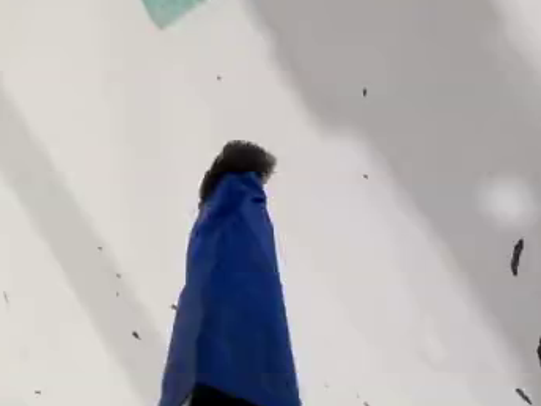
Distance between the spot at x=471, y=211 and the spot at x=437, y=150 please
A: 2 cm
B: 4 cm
A: 2 cm
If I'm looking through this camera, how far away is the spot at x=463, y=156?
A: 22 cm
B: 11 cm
A: 22 cm
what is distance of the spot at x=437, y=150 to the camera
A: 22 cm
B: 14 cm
A: 22 cm
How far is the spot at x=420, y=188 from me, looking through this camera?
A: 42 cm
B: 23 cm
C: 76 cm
B: 23 cm
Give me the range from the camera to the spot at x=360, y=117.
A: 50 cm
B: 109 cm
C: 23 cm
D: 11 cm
C: 23 cm
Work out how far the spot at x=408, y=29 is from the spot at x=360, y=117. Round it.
3 cm
